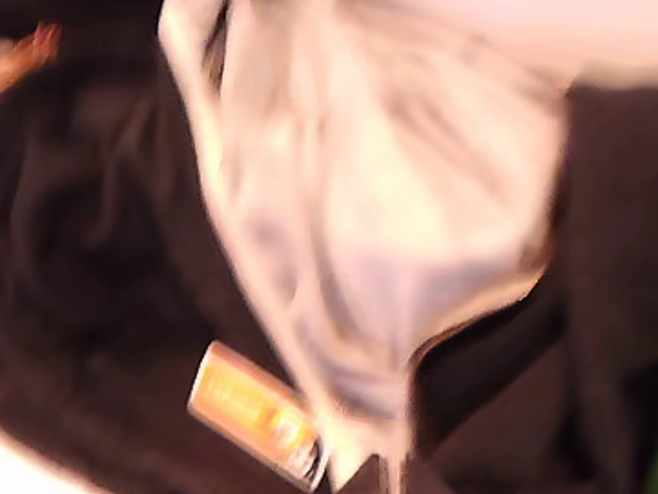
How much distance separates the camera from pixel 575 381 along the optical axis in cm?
39.2

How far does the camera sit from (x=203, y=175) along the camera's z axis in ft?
1.564

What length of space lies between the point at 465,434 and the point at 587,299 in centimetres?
9.0

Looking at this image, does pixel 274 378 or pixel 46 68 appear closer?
pixel 274 378

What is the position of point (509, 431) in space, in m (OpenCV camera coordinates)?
(0.088, 0.090, 0.394)

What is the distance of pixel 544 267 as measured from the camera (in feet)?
1.404

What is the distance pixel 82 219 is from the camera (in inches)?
20.07

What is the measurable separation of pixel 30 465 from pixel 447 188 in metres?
0.281

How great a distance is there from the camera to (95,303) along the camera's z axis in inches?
20.37

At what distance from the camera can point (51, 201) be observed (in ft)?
1.640

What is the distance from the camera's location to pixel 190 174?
479mm

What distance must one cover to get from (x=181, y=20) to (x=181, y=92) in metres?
0.045

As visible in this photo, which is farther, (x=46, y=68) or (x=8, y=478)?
(x=46, y=68)

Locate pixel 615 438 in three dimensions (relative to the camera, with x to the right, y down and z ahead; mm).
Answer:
(133, 89, 372)

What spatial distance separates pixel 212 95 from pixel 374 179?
4.22 inches

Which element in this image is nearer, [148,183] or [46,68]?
[148,183]

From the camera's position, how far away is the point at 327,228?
0.450m

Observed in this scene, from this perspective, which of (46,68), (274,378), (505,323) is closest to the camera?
(505,323)

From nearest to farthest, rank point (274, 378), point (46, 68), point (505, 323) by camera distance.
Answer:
point (505, 323)
point (274, 378)
point (46, 68)

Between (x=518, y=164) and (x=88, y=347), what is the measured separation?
10.99 inches

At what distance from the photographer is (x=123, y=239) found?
1.635ft

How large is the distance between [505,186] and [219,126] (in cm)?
16.6

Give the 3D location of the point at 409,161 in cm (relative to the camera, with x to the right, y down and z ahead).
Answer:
(4.7, -5.0, 48.2)
